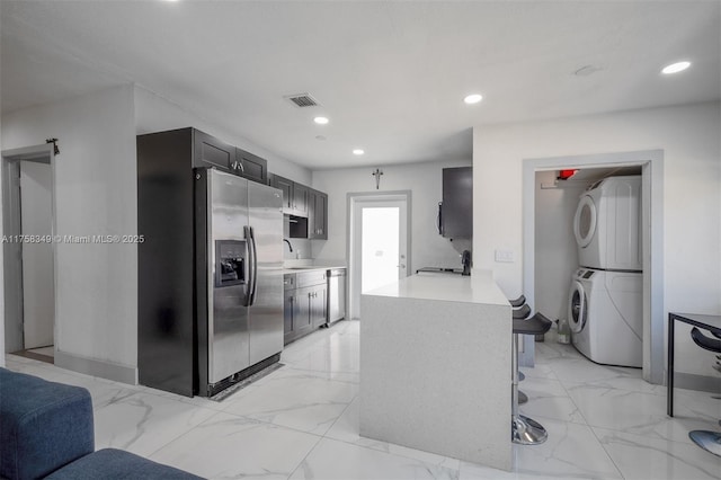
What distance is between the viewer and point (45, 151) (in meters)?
3.24

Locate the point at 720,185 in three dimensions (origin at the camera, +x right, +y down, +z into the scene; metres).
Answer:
(3.26, -0.49, 2.92)

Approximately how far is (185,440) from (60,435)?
113 cm

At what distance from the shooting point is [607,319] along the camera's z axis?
348 cm

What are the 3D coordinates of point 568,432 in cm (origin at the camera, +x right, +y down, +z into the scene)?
(141, 130, 219)

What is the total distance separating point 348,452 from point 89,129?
3.52m

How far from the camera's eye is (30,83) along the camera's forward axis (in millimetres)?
2779

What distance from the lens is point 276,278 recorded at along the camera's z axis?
333 cm

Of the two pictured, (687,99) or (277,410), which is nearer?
(277,410)

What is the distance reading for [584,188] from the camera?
424 cm

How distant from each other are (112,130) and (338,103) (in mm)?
2041

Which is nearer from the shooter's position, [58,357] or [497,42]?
[497,42]

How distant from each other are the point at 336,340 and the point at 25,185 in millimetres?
4081

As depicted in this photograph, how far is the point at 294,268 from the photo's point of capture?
468cm

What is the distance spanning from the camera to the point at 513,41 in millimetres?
2086

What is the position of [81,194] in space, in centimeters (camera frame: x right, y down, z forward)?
(-263, -43, 304)

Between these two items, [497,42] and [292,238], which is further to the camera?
[292,238]

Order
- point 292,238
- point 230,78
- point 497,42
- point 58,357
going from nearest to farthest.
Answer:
point 497,42 → point 230,78 → point 58,357 → point 292,238

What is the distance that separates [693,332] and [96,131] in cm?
524

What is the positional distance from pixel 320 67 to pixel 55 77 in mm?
2230

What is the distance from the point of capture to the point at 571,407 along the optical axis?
2.54 meters

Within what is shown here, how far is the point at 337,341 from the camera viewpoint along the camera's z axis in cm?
423

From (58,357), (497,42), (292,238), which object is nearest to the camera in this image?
(497,42)
